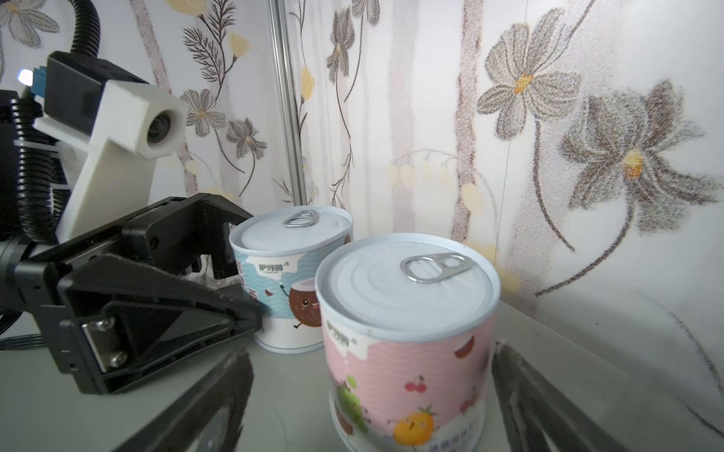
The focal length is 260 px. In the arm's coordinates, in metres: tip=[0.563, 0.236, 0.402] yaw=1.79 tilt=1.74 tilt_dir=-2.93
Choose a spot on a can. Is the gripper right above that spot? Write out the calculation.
Can: at (408, 290)
Where the gripper would land: (368, 362)
Gap right in the image ~ 0.016 m
Gap up in the image ~ 0.013 m
Image right, in the arm's axes = (cos(yaw), sin(yaw)) = (cos(1.79), sin(1.79)) = (-0.217, 0.976)
Image up, in the arm's axes = (-sin(yaw), cos(yaw)) = (-0.976, -0.217)
Move = gap right * image right + gap up * image up = 0.016 * (-0.217, 0.976) + 0.013 * (-0.976, -0.217) = (-0.016, 0.013) m
Target = tip + move = (0.563, 0.236) + (-0.016, 0.013) = (0.547, 0.249) m
Distance to move = sqrt((-0.016)**2 + 0.013**2) = 0.021 m
Lined up (within 0.02 m)? 0.021 >= 0.02, so no
